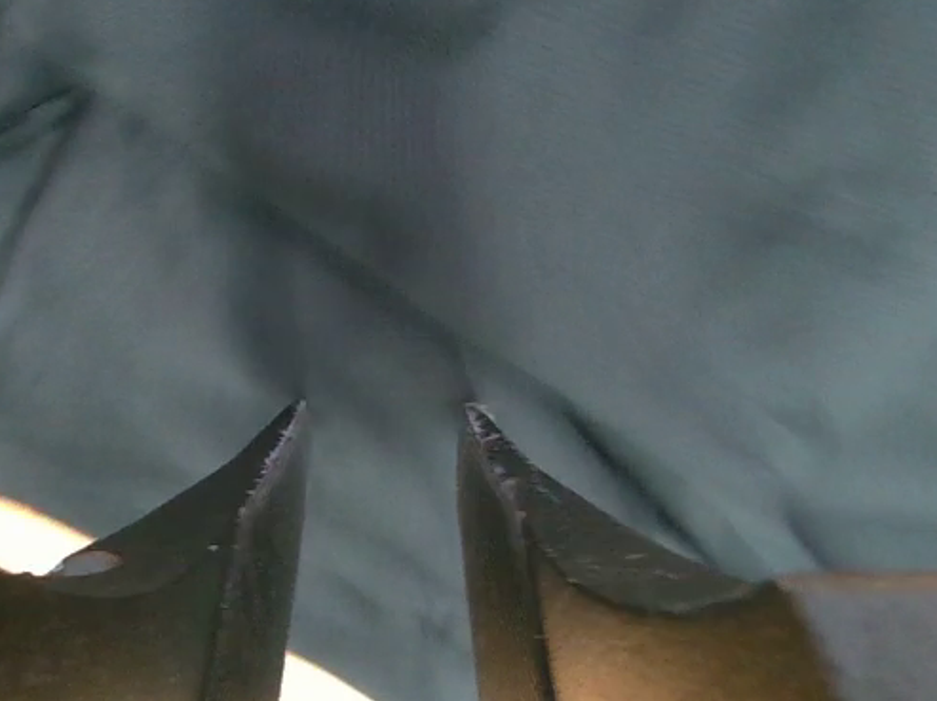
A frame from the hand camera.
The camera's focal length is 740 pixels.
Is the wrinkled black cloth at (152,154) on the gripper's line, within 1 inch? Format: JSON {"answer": false}
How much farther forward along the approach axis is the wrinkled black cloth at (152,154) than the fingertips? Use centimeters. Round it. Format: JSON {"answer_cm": 3}
